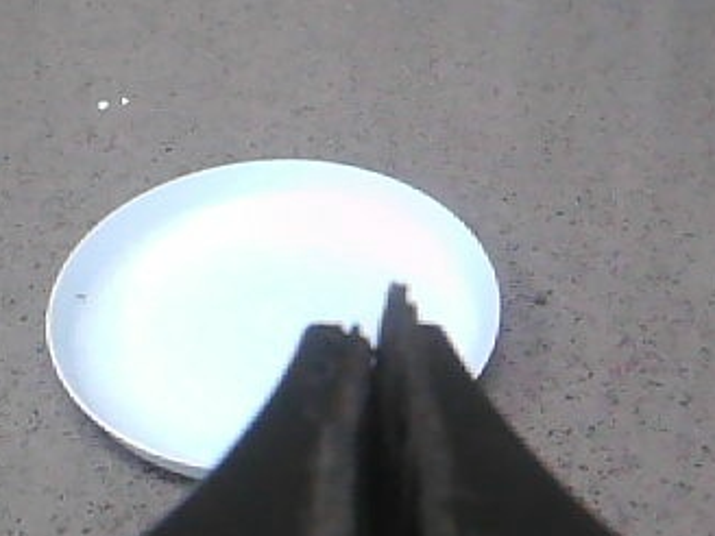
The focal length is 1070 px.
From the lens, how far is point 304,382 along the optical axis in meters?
0.11

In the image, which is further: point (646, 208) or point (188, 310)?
point (646, 208)

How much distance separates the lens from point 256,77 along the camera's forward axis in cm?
61.2

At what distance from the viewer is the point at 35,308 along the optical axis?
1.534 feet

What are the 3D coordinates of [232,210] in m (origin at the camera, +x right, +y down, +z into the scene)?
(-0.059, -0.027, 0.506)

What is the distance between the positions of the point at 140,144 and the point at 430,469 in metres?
0.49

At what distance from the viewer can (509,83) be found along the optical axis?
23.96 inches

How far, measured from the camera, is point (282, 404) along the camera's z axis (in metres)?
0.10

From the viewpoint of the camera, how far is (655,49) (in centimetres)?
64.1

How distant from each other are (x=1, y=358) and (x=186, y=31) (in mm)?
277

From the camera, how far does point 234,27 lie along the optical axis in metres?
0.66

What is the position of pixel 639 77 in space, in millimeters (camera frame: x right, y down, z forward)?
(165, -111, 614)

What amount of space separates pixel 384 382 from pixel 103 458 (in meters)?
0.31

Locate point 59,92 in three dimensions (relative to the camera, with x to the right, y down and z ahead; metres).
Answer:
(-0.167, -0.098, 0.596)

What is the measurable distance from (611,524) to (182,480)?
0.15 m

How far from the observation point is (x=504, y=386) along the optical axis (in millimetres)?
434

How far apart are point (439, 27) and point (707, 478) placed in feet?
1.16

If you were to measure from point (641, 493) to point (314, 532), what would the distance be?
34.1cm

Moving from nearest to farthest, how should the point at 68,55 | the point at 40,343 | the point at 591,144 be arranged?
the point at 40,343
the point at 591,144
the point at 68,55

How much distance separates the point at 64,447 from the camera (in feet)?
1.35

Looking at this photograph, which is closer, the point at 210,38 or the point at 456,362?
the point at 456,362

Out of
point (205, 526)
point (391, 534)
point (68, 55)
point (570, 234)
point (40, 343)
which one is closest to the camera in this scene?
point (205, 526)
